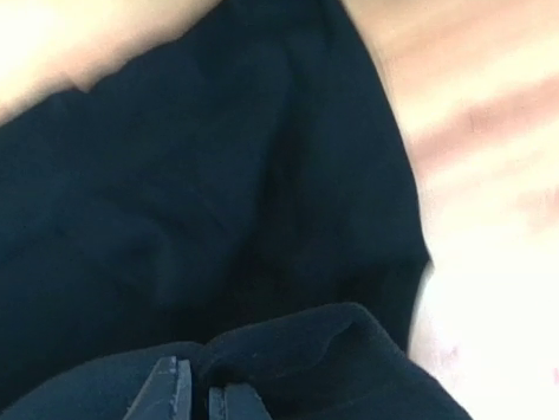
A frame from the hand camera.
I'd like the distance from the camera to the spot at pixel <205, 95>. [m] 0.441 m.
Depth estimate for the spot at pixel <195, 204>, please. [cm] 42.2 cm.
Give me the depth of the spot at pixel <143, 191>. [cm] 43.0 cm.
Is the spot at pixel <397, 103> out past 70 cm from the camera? No.
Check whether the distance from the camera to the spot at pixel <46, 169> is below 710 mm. Yes.
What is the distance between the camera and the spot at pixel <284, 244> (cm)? 41.9 cm.
